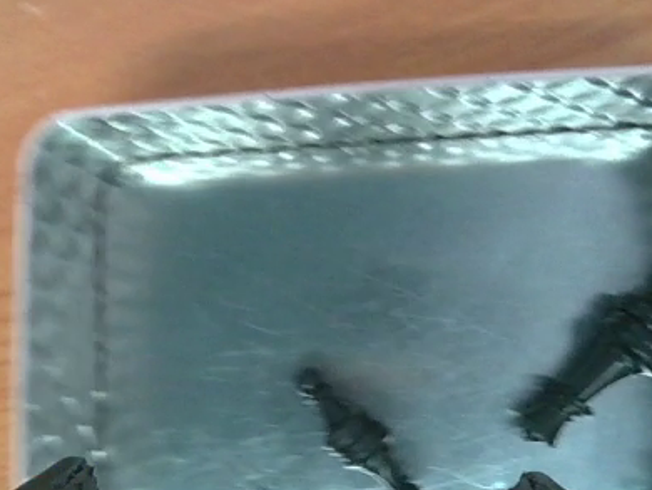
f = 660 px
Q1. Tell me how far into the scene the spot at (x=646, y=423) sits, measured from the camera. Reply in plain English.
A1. From the lens, the spot at (x=646, y=423) is about 17.7 cm away.

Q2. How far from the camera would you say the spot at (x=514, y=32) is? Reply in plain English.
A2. From the viewpoint of this photo, the spot at (x=514, y=32) is 19.7 cm away.

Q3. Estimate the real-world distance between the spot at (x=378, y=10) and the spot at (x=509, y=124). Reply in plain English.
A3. Measured in 3D, the distance from the spot at (x=378, y=10) to the spot at (x=509, y=124) is 5.5 cm.

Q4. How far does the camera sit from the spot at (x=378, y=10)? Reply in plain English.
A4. The camera sees the spot at (x=378, y=10) at a depth of 20.1 cm.

